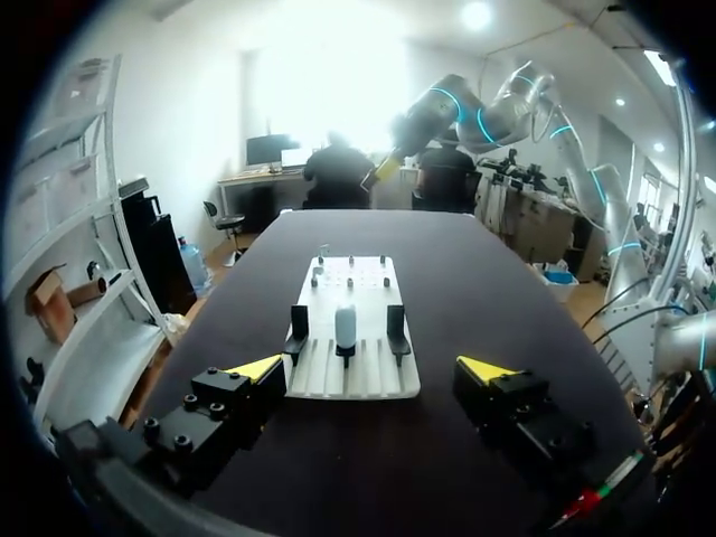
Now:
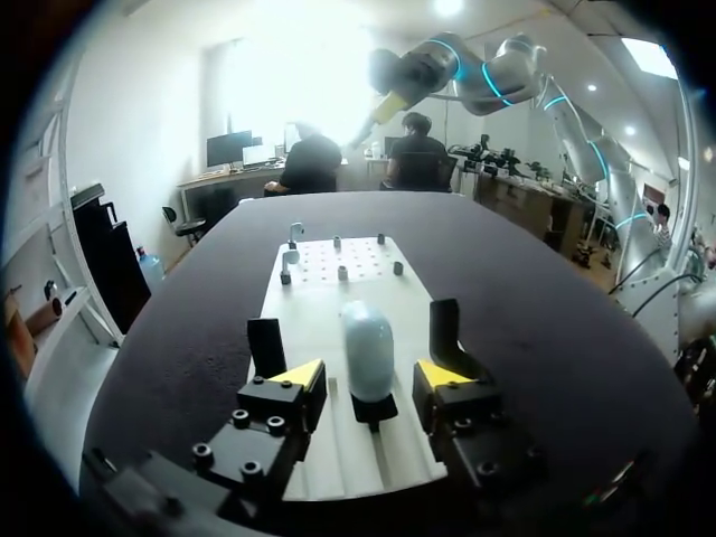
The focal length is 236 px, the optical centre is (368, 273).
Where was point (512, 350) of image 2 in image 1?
[446, 343]
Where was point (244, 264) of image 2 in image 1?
[286, 269]
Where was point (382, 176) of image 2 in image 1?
[412, 185]
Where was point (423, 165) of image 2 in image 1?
[449, 178]
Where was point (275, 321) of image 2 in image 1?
[306, 307]
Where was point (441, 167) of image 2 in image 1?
[468, 179]
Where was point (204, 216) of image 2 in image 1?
[243, 212]
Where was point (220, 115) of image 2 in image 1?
[260, 117]
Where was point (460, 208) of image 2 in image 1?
[465, 231]
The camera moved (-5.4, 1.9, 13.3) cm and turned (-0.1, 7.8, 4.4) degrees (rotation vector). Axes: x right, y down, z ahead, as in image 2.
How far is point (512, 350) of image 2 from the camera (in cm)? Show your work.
In image 1: (446, 343)
Lens distortion: too large to triangulate
Depth ≈ 16.5 cm
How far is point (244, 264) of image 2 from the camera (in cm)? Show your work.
In image 1: (286, 269)
Lens distortion: too large to triangulate
Depth ≈ 28.1 cm
